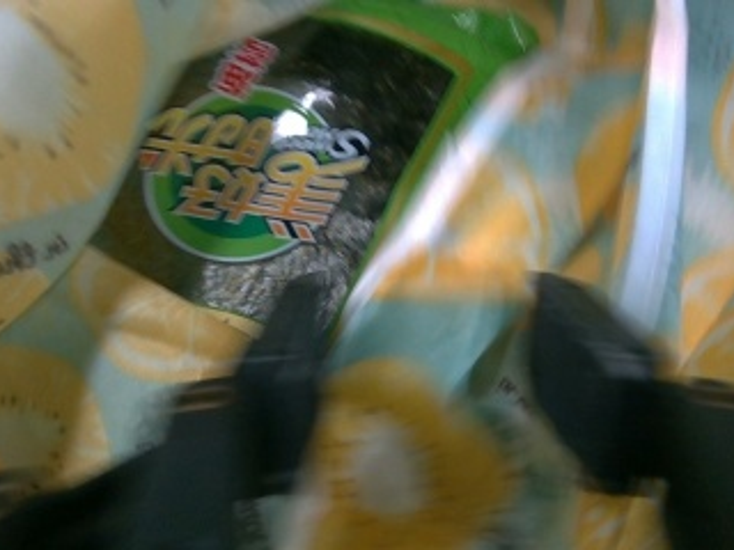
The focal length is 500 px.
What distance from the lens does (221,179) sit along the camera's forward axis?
131mm

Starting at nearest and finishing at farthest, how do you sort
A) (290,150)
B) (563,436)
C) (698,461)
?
(698,461) < (563,436) < (290,150)

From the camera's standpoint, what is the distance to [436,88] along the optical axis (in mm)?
133

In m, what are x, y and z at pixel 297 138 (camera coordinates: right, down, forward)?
(-0.018, -0.036, 0.133)

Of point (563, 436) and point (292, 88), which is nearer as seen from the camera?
point (563, 436)

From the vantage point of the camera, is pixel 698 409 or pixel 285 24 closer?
pixel 698 409

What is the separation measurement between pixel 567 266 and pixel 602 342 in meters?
0.025

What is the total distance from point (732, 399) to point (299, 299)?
0.066m

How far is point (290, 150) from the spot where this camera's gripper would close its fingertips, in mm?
56

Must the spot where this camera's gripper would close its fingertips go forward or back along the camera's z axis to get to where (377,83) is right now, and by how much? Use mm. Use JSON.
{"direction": "forward", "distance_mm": 23}

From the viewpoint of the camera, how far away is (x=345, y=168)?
13.0 cm

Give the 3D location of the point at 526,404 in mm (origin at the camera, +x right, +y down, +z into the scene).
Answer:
(27, 22, 83)

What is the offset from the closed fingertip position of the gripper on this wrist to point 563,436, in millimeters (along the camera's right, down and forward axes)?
(16, 17, -38)

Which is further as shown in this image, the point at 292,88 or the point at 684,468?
the point at 292,88

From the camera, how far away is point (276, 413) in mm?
72

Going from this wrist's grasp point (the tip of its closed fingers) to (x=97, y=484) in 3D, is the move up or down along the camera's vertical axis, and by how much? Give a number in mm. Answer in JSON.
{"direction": "down", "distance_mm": 18}

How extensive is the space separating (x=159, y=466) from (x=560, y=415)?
0.056 m

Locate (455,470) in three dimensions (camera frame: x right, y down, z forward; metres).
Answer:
(0.015, 0.032, 0.081)

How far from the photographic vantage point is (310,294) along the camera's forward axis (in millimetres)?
89

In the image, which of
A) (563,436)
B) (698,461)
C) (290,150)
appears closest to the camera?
(698,461)

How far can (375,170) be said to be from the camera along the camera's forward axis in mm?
129

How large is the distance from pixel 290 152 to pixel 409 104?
0.035 m

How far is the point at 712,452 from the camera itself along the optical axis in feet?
0.178

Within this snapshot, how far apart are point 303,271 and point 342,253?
13 mm

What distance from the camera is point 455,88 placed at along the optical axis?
0.433 ft

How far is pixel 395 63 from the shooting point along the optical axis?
13.7 centimetres
